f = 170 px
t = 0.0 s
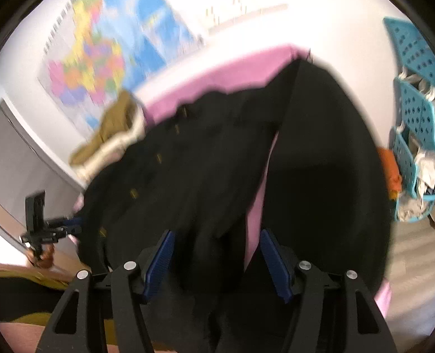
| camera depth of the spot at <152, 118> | 63.6 cm |
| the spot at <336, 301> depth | 4.7 cm |
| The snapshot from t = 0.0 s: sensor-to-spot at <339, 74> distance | 36.4 cm |
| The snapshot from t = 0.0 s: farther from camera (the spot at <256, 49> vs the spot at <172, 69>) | the spot at <172, 69> |
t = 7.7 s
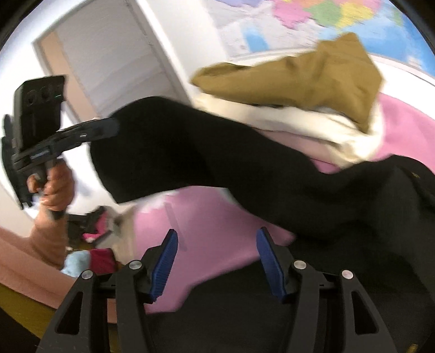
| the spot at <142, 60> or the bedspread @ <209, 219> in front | the bedspread @ <209, 219> |
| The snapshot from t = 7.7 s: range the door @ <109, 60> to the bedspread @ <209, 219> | 131.6 cm |
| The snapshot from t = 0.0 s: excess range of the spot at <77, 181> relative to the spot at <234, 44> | 83.1 cm |
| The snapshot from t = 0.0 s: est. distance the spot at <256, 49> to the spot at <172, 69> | 28.1 cm |
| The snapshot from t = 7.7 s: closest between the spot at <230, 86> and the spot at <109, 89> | the spot at <230, 86> |
